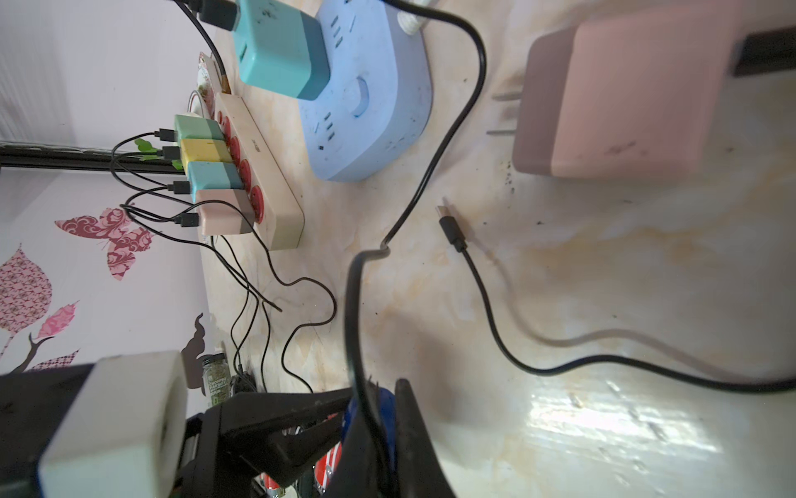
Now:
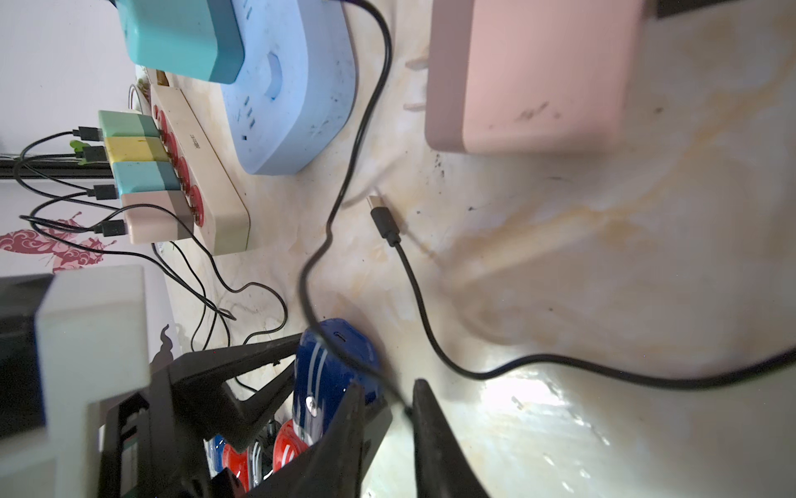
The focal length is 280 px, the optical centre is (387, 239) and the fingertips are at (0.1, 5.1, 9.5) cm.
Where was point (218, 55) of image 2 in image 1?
[310, 77]
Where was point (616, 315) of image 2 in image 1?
[680, 324]
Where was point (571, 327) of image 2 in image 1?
[634, 333]
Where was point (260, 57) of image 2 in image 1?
[348, 80]
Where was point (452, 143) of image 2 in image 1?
[539, 168]
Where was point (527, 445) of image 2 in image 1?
[584, 441]
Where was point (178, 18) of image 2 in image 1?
[286, 46]
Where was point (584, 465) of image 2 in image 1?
[641, 459]
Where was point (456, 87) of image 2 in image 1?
[548, 122]
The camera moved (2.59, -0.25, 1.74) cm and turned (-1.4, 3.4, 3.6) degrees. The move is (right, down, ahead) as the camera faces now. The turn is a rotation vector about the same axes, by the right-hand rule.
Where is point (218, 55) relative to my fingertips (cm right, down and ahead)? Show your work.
Same point in image 1: (310, 77)
Lens distortion: small
With the camera's turn undone = (310, 77) rotated by (1.4, -3.4, -3.6) degrees = (280, 70)
Disparity in x = 280 - 218 = 62 px
Pixels from centre = 280 - 387 = -107 px
Depth = (focal length * move right - pixels from centre * move ahead) / disparity = (280 * 2.59 - (-107) * 1.74) / 62 = (725.2 - (-186.18)) / 62 = 911.38 / 62 = 14.7 cm
Right of the camera: about -8.9 cm
Down from the camera: about -9.0 cm
Offset = (right, down, depth) - fingertips = (-8.9, -9.0, 14.7) - (0.1, 5.1, 9.5) = (-9.0, -14.1, 5.2) cm
Is that point where the fingertips would close? no
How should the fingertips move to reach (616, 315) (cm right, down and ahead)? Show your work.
Same point in image 1: (680, 324)
Lens distortion: small
With the camera's turn undone = (680, 324) rotated by (1.4, -3.4, -3.6) degrees = (650, 295)
Disparity in x = 650 - 616 = 34 px
Pixels from centre = 650 - 387 = 263 px
Depth = (focal length * move right - pixels from centre * move ahead) / disparity = (280 * 2.59 - 263 * 1.74) / 34 = (725.2 - 457.62) / 34 = 267.58 / 34 = 7.9 cm
Right of the camera = (x - centre x) * depth / focal length = (616 - 387) * 7.9 / 280 = 6.5 cm
Down from the camera = (y - centre y) * depth / focal length = (315 - 239) * 7.9 / 280 = 2.1 cm
Offset = (right, down, depth) - fingertips = (6.5, 2.1, 7.9) - (0.1, 5.1, 9.5) = (6.4, -3.0, -1.6) cm
Is that point where the fingertips would close? no
